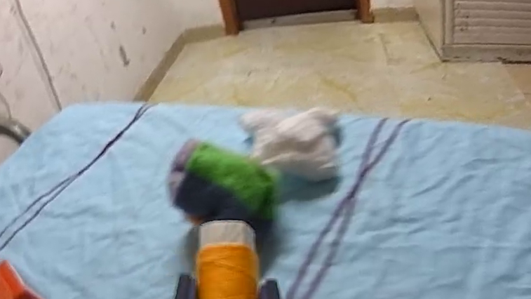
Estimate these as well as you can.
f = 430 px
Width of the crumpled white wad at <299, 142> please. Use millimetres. About 56 mm across.
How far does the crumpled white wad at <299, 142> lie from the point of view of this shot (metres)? 0.248 m or so.
